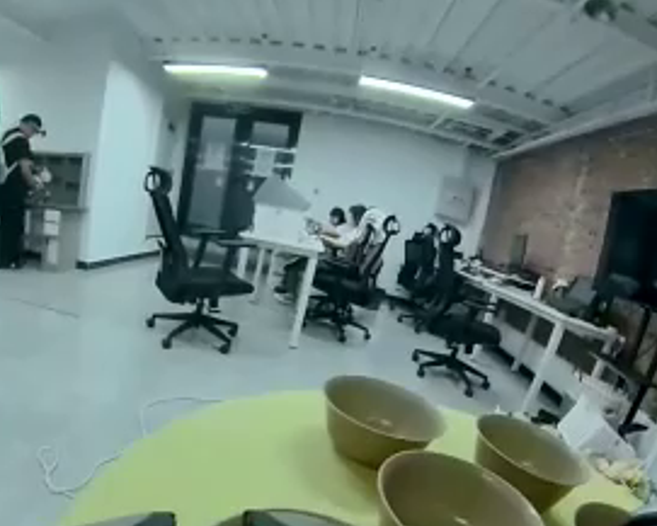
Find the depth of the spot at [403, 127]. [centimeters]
Looks like 563.6 centimeters.
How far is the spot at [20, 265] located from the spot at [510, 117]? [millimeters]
They're about 6215 millimeters apart.
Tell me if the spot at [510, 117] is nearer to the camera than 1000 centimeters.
Yes.
